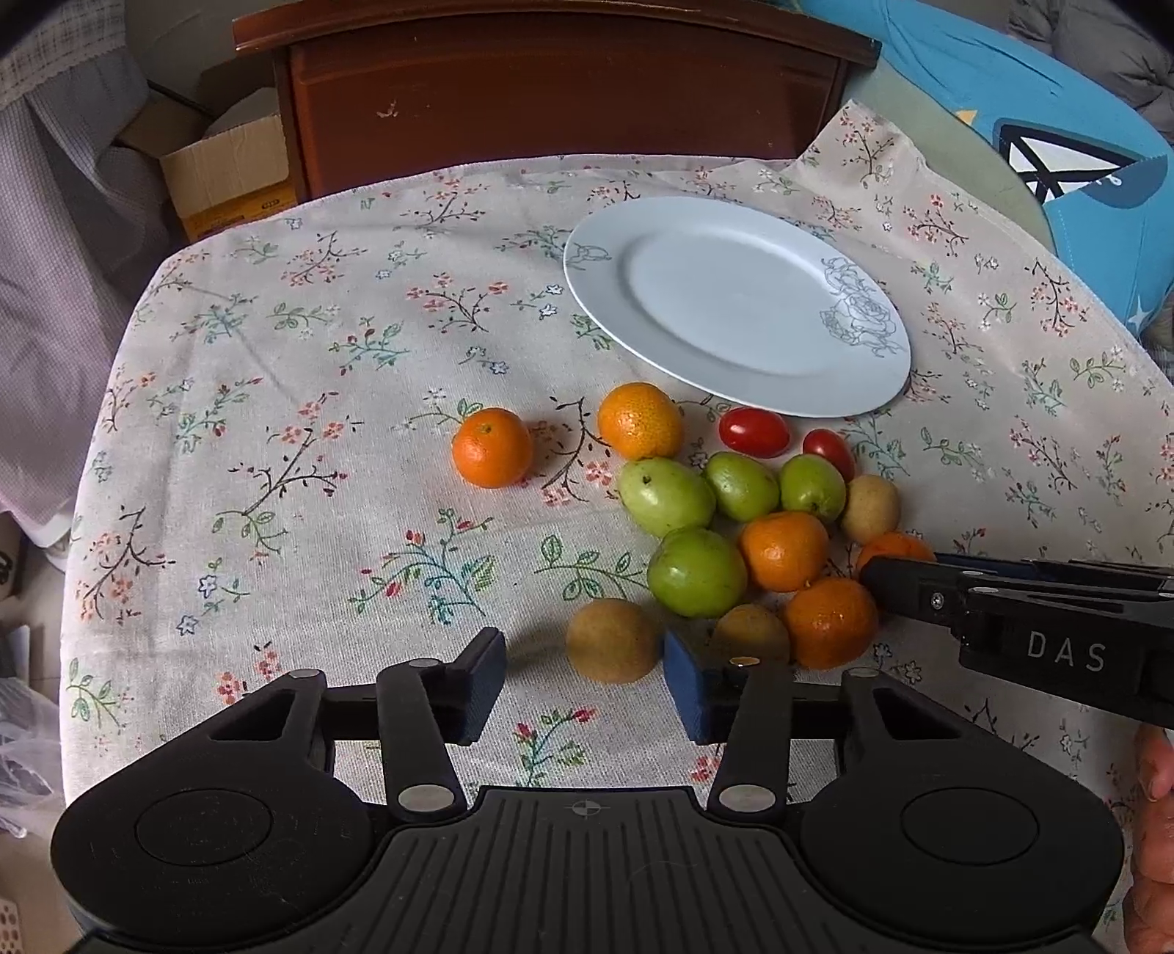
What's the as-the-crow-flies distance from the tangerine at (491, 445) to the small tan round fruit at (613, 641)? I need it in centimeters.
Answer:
8.1 cm.
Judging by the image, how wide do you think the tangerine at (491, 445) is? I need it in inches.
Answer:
1.1 in.
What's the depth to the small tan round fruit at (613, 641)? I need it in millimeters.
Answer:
155 mm.
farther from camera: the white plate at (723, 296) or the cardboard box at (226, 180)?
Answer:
The cardboard box.
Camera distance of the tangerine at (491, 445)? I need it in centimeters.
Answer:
19.1 cm.
